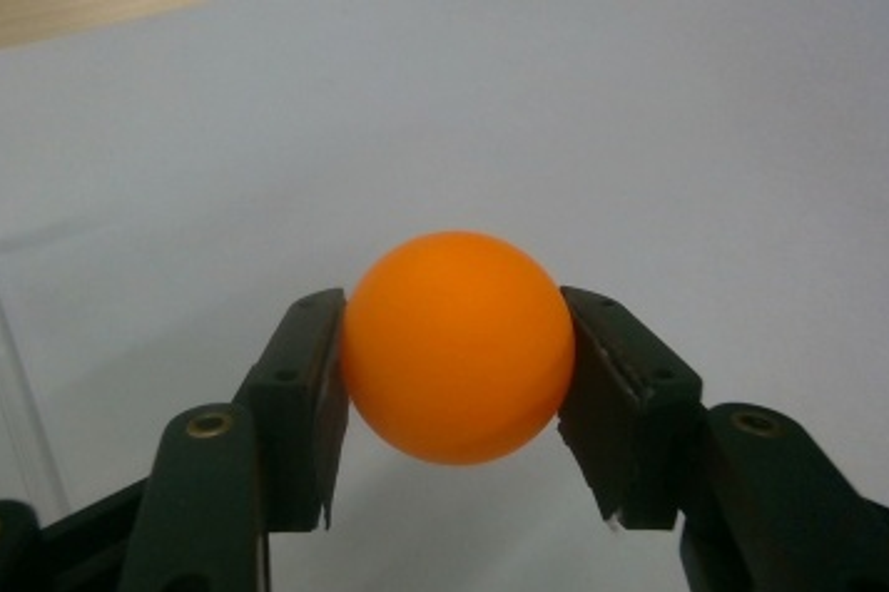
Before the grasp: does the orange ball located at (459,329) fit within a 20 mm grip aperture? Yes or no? No.
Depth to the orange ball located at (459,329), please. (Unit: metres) 0.073 m.
